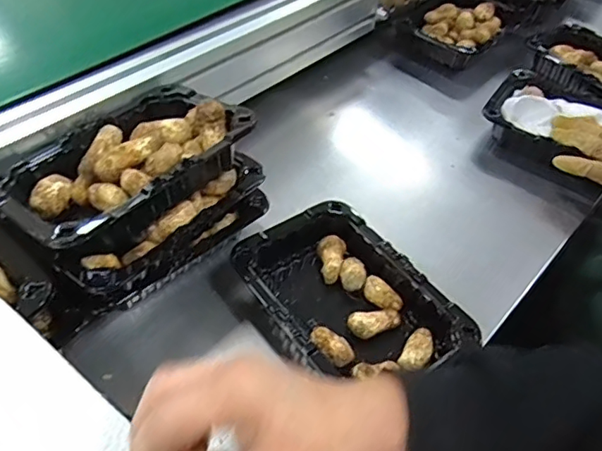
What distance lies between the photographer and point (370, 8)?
2.275 ft

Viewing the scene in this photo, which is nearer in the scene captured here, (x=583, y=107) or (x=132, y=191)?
(x=132, y=191)

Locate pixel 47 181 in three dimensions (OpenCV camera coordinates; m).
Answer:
(-0.194, -0.034, 0.404)

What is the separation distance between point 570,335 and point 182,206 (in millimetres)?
410

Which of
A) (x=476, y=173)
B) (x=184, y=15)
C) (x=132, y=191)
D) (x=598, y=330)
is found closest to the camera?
(x=132, y=191)

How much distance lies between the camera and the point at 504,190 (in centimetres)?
58.7

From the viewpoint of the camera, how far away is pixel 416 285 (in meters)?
0.442

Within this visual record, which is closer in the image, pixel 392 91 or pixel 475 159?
pixel 475 159

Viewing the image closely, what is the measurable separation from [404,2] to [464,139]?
0.237 meters

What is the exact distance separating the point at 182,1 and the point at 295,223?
997 mm

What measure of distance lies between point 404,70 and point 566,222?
1.022 ft

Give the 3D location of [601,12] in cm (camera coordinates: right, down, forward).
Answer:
(53.8, -38.2, 94.5)

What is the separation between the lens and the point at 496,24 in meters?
0.757

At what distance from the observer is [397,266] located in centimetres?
45.5

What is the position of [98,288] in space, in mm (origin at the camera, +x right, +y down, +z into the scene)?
(-142, 44, 369)

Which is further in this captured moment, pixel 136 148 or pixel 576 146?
pixel 576 146

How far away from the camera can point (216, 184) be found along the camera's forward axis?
45.5 cm

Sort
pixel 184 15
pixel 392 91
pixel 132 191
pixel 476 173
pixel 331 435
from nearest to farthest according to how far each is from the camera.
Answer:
1. pixel 331 435
2. pixel 132 191
3. pixel 476 173
4. pixel 392 91
5. pixel 184 15

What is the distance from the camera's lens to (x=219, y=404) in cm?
24.4

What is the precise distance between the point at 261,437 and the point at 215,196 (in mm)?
264

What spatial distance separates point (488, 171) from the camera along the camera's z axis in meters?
0.602

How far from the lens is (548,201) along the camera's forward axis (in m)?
0.574

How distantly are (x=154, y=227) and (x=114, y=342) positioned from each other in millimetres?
101
